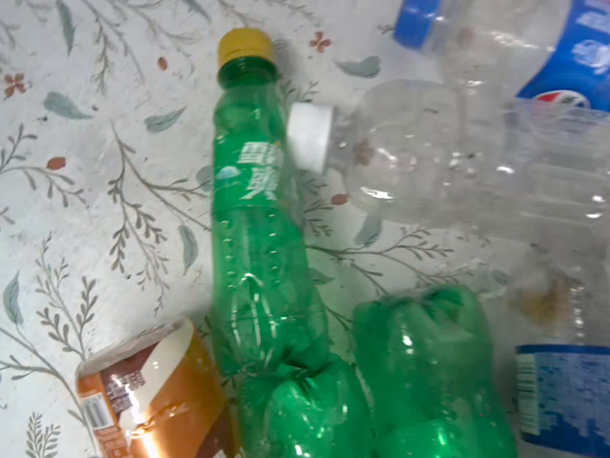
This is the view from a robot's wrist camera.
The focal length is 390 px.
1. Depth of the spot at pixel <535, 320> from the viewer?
Roughly 20.6 centimetres.
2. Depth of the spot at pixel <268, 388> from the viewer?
Roughly 16.1 centimetres.
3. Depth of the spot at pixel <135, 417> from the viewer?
Roughly 14.3 centimetres.
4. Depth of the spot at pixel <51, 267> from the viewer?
Roughly 21.2 centimetres.
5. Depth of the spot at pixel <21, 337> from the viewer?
Roughly 20.4 centimetres.
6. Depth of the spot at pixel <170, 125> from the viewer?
Roughly 23.1 centimetres.
